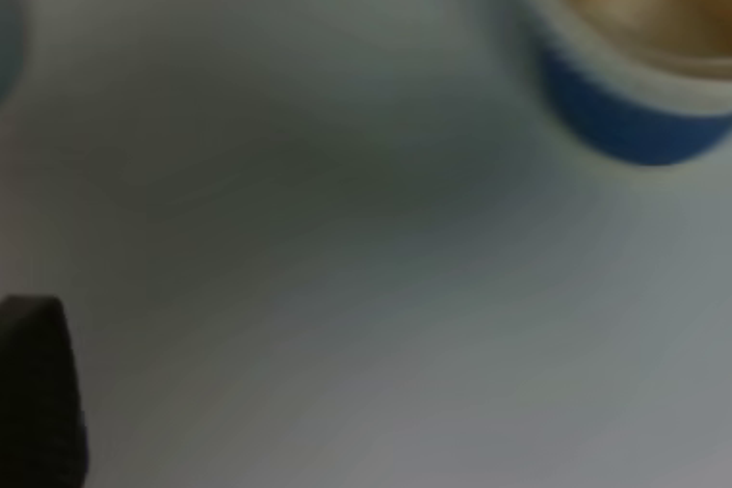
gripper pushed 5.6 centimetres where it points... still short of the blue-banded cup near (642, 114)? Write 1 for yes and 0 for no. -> 1
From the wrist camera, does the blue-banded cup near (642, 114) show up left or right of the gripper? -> Right
